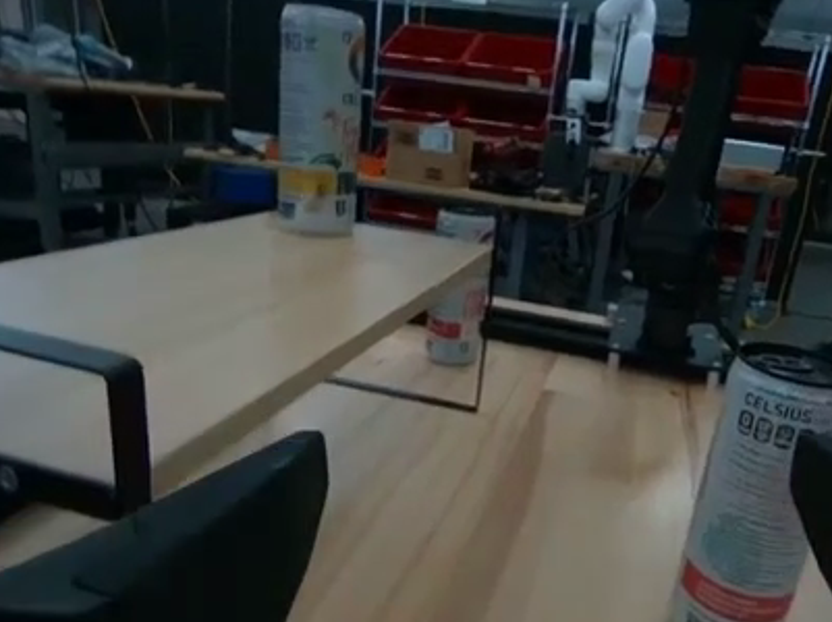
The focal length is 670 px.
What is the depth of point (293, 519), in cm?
9.3
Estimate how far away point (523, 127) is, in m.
3.38
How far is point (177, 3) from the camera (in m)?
3.58
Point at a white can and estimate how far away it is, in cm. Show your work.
Position in the image: (320, 30)
Edges: (278, 118), (359, 120)
Size in pixels = √((359 - 278)² + (120 - 118)²) = 81 px
Actual size ≈ 5.6 cm
Distance = focal length · actual size / size in pixels = 670 · 5.6 / 81 = 46.3 cm
